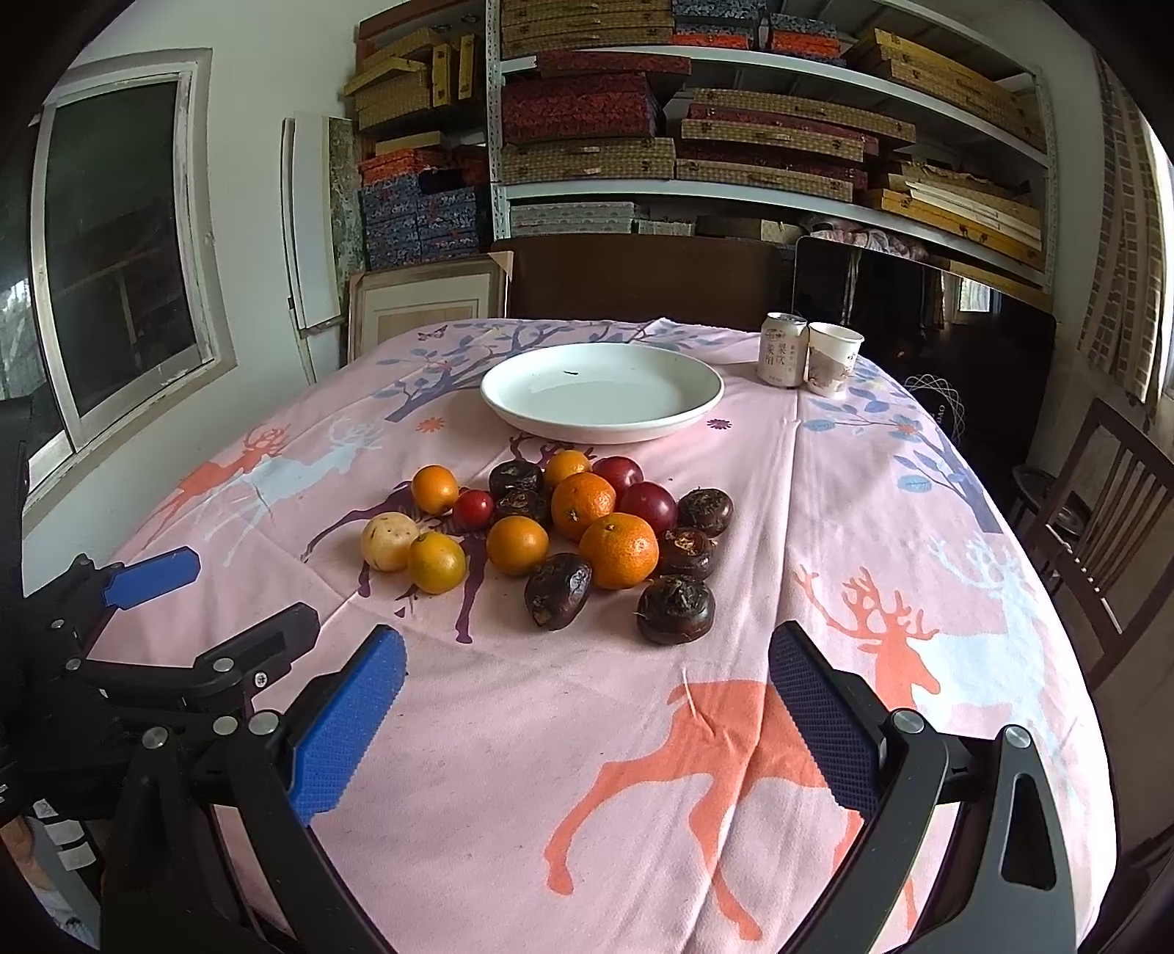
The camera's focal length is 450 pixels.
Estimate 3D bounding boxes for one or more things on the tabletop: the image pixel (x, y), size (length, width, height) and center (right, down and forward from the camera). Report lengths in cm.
- dark brown water chestnut: [672, 610]; [4.0, 2.8, 2.6]; [4.8, 7.1, 22.8] cm
- dark brown water chestnut: [559, 586]; [3.6, 3.4, 2.7]; [-1.7, 6.4, 24.1] cm

